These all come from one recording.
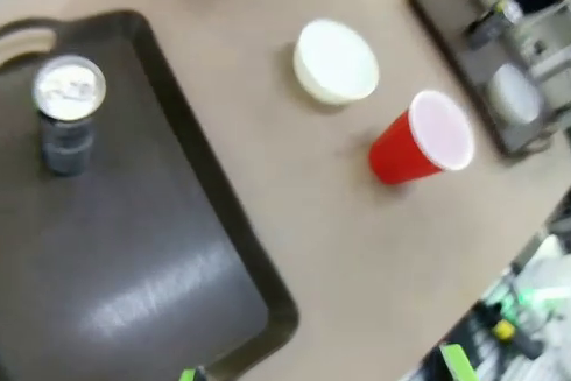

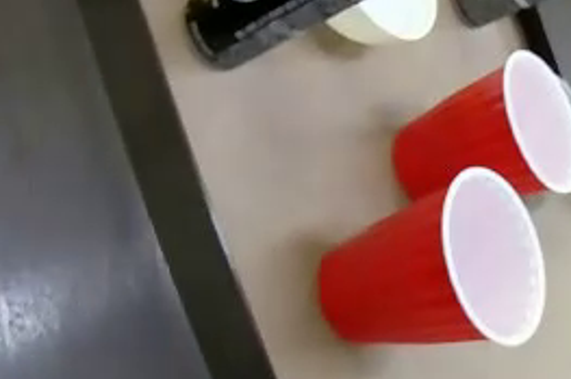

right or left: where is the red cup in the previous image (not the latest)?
Right

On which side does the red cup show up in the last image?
Right

